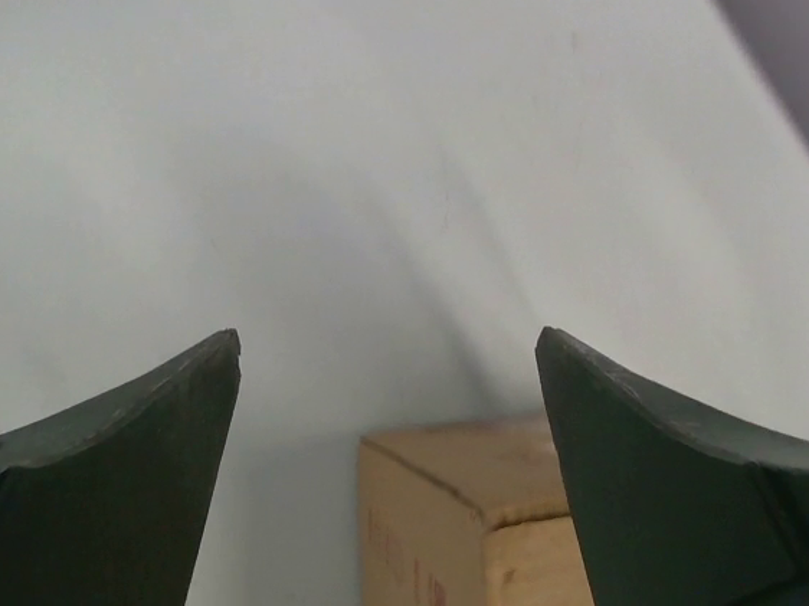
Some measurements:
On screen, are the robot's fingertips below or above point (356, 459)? above
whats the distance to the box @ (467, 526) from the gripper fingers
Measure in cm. 9.9 cm
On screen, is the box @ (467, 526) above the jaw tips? no
